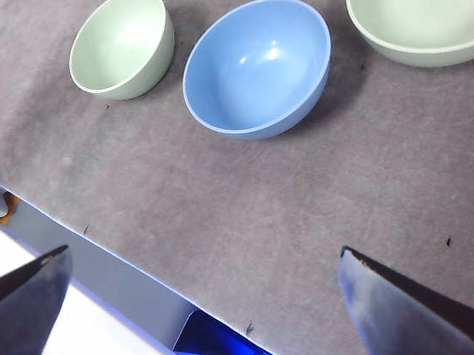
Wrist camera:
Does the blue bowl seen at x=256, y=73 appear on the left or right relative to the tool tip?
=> right
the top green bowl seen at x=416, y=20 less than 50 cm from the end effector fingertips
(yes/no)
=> yes
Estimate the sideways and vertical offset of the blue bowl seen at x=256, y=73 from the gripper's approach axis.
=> 0.052 m to the right and 0.032 m up
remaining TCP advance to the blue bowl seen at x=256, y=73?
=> roughly 0.297 m
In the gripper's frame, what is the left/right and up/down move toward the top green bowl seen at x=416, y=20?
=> 0.182 m to the right and 0.081 m up
